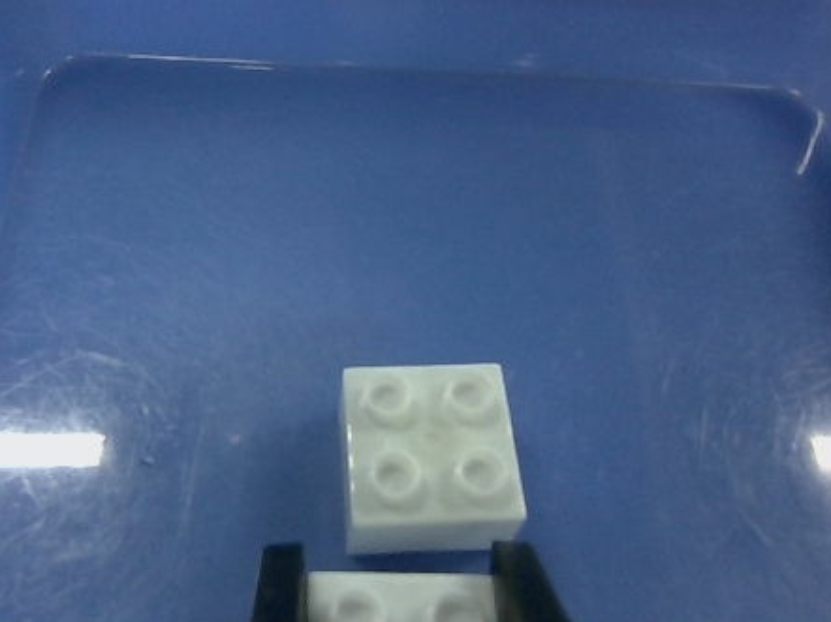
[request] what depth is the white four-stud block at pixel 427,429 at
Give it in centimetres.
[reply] 16.6 centimetres or so.
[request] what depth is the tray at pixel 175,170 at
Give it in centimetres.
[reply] 22.3 centimetres or so.
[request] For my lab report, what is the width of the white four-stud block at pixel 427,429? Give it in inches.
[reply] My estimate is 1.2 inches.
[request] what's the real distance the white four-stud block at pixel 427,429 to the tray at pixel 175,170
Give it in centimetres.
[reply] roughly 10.0 centimetres
